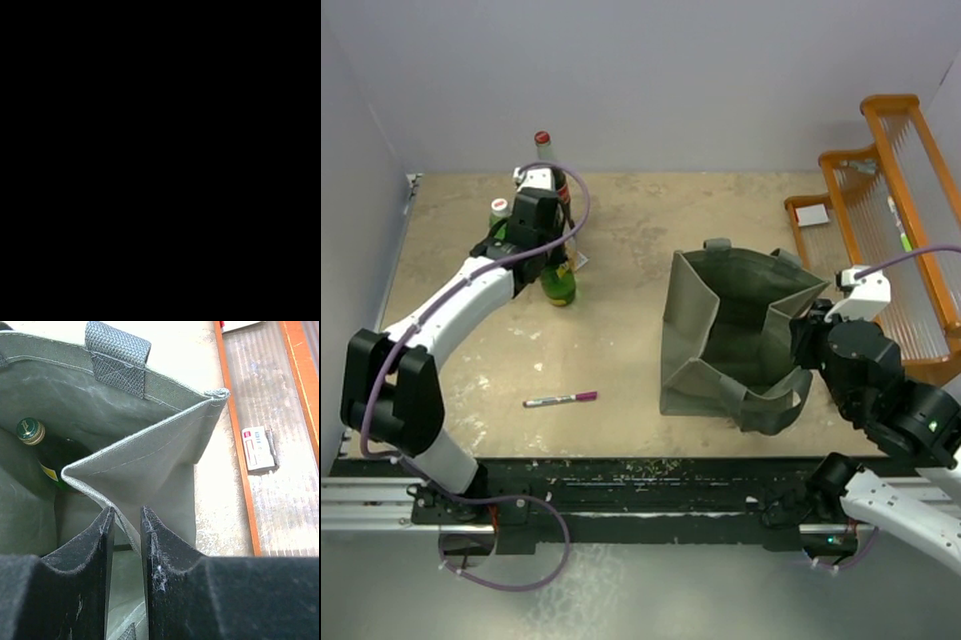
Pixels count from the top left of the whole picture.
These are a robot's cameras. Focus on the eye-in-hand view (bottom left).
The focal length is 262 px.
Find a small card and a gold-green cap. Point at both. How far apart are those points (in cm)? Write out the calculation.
Small card: at (258, 447), depth ≈ 39.7 cm
Gold-green cap: at (32, 431), depth ≈ 27.8 cm
Gap in the image plane ≈ 30.1 cm
Depth gap = 39.7 - 27.8 = 11.9 cm
Total distance = √(gap in the image plane² + depth gap²) = √(30.1² + 11.9²) = 32.4 cm
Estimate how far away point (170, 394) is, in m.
0.177
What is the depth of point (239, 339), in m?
0.482
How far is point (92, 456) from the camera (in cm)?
15.1
